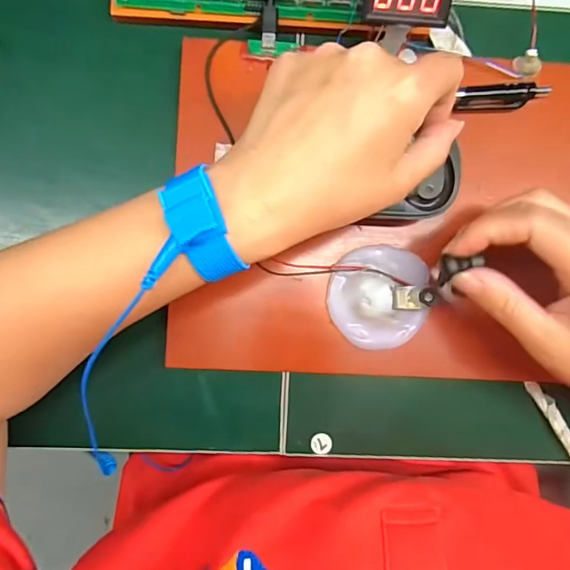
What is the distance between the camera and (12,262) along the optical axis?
0.24 metres

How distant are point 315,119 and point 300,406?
0.600 feet

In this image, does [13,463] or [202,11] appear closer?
[202,11]

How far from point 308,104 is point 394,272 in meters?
0.13

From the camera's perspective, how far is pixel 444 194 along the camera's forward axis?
0.28 m

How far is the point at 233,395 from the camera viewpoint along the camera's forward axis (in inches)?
12.36

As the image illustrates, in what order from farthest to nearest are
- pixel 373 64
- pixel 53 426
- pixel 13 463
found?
pixel 13 463 → pixel 53 426 → pixel 373 64

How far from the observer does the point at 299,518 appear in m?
0.24

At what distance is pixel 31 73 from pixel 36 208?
0.09 m

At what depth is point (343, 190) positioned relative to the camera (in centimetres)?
22.2

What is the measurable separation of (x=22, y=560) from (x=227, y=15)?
12.10 inches

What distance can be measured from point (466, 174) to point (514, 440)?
17.7cm

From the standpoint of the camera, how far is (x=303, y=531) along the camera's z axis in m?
0.23

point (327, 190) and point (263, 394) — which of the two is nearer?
point (327, 190)

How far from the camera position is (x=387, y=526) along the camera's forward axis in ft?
0.79

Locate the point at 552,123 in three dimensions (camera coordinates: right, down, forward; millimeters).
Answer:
(166, -100, 300)

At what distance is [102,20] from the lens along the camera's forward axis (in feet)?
1.02

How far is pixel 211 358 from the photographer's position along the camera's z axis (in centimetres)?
30.6

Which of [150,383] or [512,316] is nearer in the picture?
[512,316]

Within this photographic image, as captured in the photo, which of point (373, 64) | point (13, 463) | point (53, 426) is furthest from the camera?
point (13, 463)

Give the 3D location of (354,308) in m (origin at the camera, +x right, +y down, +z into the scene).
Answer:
(0.041, 0.014, 0.292)

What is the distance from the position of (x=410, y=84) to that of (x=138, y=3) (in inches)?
7.60

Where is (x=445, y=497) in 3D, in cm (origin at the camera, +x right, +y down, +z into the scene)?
(8.3, 10.9, 25.3)
